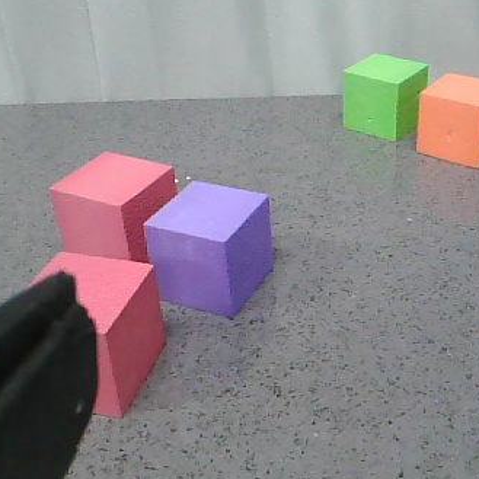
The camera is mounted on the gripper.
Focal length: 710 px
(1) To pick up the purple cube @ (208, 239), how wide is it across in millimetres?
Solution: 92 mm
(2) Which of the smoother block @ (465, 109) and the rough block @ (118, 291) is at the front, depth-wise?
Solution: the rough block
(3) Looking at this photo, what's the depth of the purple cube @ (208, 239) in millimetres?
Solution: 438 mm
